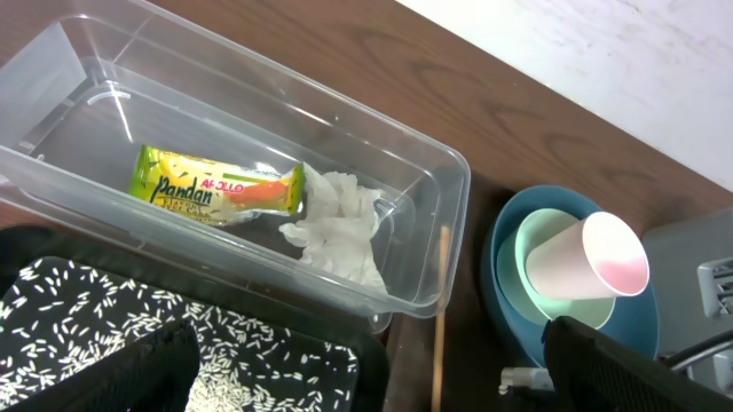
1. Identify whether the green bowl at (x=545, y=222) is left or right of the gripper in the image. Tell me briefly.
Right.
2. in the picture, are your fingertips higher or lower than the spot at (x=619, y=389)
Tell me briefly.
The fingertips are higher in the picture.
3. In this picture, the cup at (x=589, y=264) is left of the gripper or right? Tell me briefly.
Going by the photo, right.
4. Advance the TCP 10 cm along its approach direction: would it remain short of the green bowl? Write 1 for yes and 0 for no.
1
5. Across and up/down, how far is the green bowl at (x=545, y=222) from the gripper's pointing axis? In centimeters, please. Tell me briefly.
It's 18 cm to the right and 10 cm down.
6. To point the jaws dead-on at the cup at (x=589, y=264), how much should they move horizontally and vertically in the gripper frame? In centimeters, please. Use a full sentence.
Move the gripper 18 cm to the right and 11 cm down.
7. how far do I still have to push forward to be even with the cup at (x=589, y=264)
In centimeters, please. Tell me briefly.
Still 18 cm.
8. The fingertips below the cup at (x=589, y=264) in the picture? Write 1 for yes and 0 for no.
1.
